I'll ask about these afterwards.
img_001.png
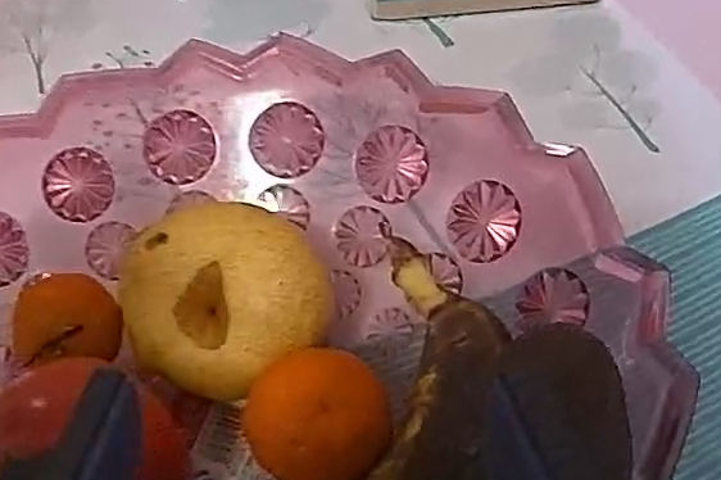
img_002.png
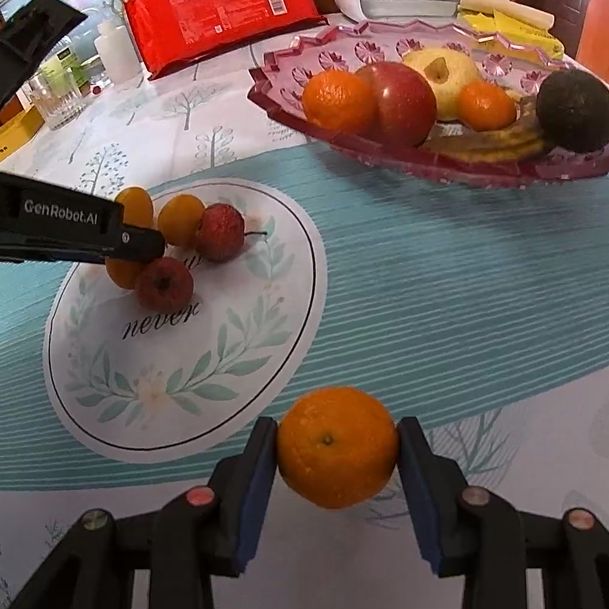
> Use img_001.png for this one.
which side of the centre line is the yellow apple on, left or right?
Left
